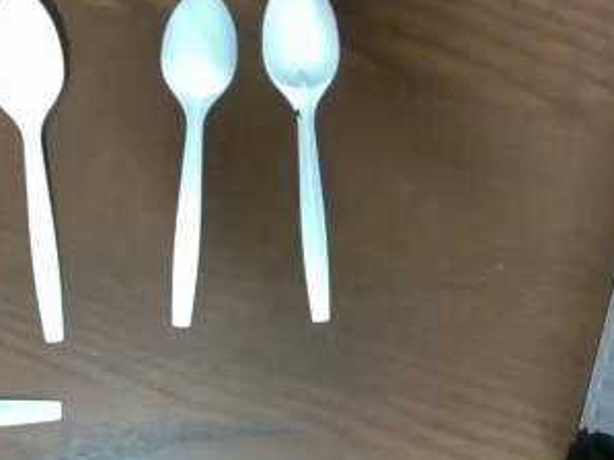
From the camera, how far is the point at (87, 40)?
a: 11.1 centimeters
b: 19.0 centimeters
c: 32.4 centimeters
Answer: c
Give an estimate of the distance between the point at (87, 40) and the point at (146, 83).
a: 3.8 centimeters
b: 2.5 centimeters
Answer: a
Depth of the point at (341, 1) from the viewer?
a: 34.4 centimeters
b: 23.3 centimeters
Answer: a
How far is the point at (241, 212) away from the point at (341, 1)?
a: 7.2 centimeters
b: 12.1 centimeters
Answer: b
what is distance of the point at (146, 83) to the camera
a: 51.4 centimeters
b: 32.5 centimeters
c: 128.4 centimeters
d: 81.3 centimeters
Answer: b
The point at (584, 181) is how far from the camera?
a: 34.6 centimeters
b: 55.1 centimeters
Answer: a
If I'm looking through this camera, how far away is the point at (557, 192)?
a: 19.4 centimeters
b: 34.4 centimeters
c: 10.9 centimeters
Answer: b
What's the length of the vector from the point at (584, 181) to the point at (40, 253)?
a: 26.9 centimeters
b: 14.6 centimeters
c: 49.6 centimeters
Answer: a
